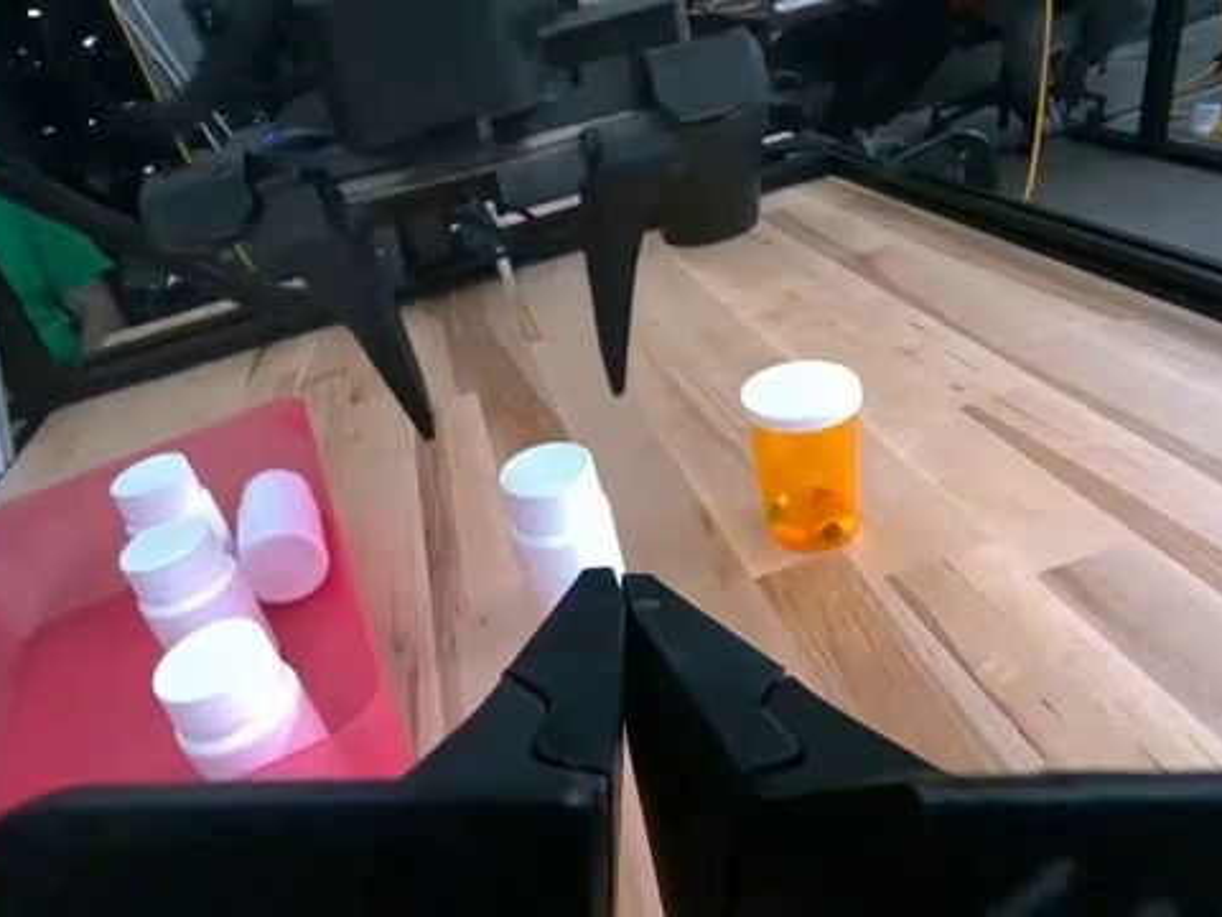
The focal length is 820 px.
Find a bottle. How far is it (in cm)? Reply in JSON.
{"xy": [563, 526], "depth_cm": 29.7}
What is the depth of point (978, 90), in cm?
335.5
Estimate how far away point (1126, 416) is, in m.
0.358
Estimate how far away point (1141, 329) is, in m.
0.412
